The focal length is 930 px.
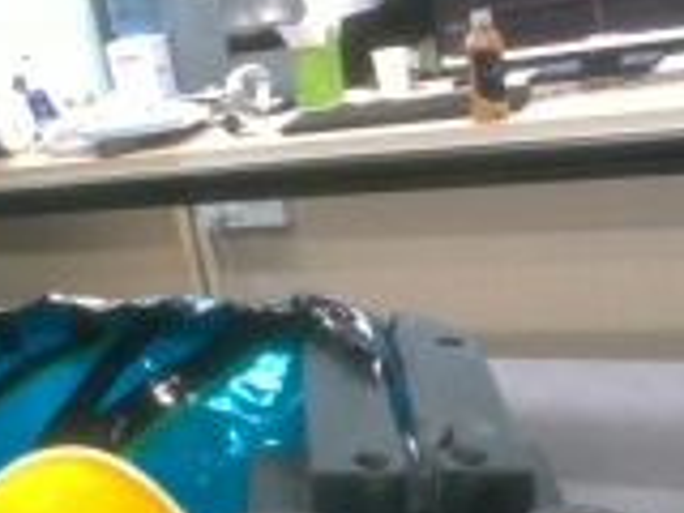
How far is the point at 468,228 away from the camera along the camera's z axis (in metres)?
1.544

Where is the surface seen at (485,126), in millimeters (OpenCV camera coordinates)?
(214, -194, 1435)

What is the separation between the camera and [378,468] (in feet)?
0.272

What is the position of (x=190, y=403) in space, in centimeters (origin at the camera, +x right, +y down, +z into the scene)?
(-2.0, 2.0, 12.3)

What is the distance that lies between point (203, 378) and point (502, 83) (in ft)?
4.580

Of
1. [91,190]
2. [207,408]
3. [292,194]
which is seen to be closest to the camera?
[207,408]

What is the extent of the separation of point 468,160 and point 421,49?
3.103 feet

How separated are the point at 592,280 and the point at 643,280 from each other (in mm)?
77

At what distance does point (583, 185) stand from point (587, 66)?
375 millimetres

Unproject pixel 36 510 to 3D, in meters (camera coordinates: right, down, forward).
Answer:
(-0.043, 0.035, 0.125)

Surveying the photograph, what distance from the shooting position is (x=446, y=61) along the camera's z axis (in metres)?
1.843

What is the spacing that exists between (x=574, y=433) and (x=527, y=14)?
0.857m

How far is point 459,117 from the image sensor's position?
1.546 m

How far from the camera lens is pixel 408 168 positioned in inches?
41.96

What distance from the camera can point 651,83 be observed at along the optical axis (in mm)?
1571

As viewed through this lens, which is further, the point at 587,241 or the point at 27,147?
the point at 27,147

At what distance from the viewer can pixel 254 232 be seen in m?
1.684

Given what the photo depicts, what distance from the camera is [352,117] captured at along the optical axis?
1.650m

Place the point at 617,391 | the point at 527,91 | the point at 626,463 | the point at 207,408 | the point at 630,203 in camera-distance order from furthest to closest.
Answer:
the point at 617,391
the point at 626,463
the point at 527,91
the point at 630,203
the point at 207,408

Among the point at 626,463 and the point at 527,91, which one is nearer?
the point at 527,91

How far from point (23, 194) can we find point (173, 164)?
21.6 cm

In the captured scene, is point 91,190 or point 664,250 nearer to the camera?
point 91,190

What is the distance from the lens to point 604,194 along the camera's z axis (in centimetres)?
145.4
